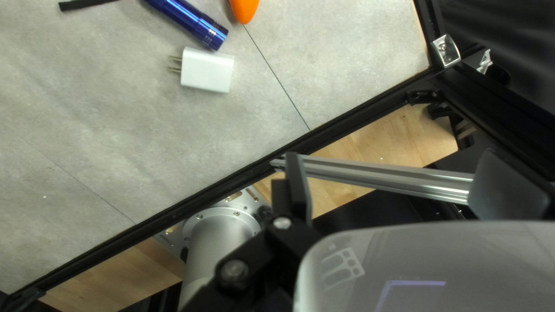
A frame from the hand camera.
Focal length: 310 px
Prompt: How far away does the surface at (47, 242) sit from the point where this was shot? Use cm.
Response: 48.4 cm

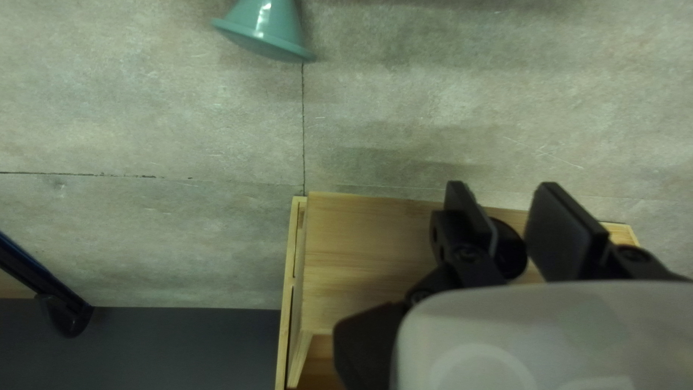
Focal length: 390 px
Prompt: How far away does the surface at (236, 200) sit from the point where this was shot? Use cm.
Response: 34.8 cm

